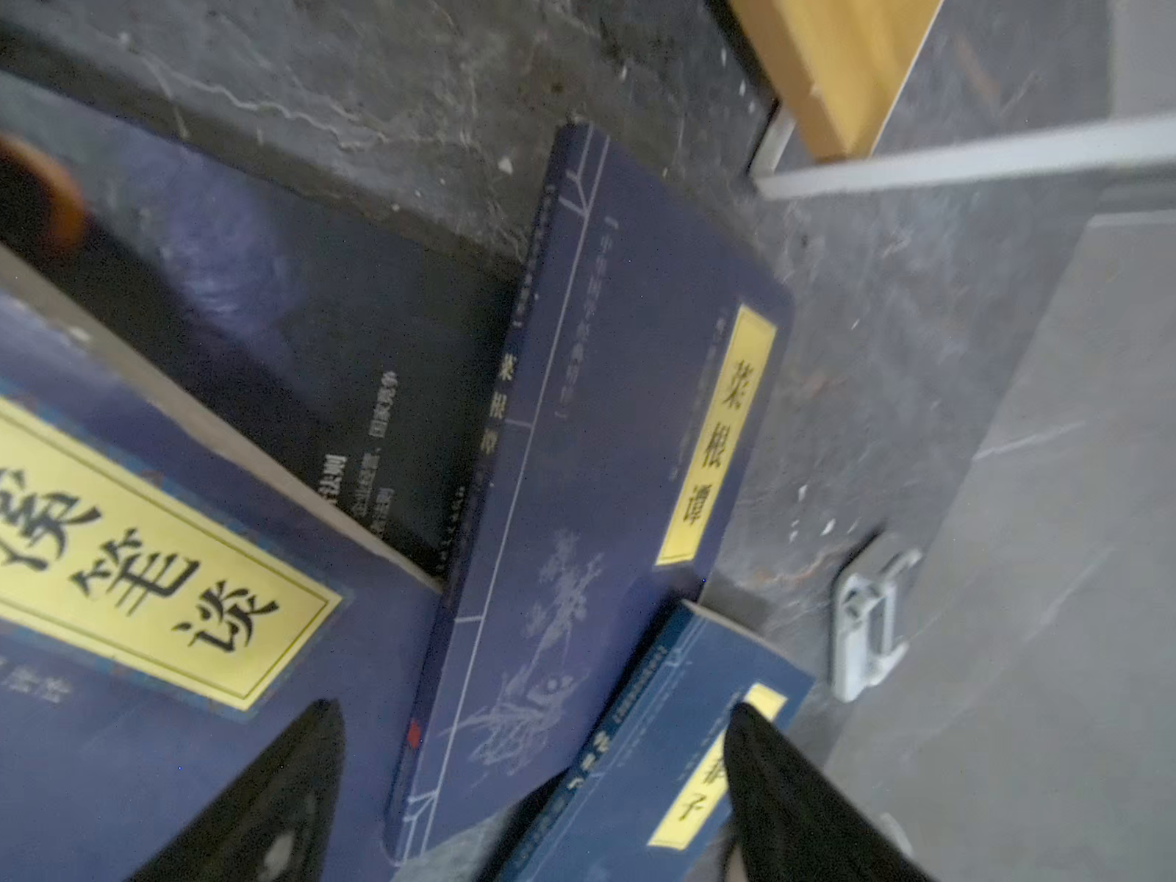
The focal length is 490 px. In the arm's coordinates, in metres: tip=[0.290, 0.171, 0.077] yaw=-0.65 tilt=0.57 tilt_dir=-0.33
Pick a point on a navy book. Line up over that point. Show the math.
Navy book: pixel (650, 320)
Going straight down, the gripper lands at: (450, 614)
Error right in the image ≈ 0.069 m
Error up in the image ≈ 0.065 m
Image right, in the arm's axes = (cos(yaw), sin(yaw)) = (cos(-0.65), sin(-0.65)) = (0.796, -0.605)
Image up, in the arm's axes = (-sin(yaw), cos(yaw)) = (0.605, 0.796)
Move = error right × image right + error up × image up = 0.069 × (0.796, -0.605) + 0.065 × (0.605, 0.796) = (0.094, 0.010) m
Target = tip + move = (0.290, 0.171) + (0.094, 0.010) = (0.384, 0.181) m
Distance to move = √(0.094² + 0.010²) = 0.095 m
Lined up to begin with (within 0.02 m)? 0.095 ≥ 0.02, so no
